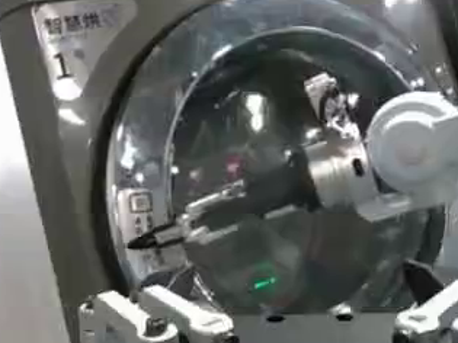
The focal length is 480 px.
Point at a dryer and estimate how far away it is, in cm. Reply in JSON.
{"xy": [182, 6], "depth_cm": 65.5}
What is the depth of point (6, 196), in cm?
125.8
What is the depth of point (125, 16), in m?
0.62
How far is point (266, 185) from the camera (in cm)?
46.5
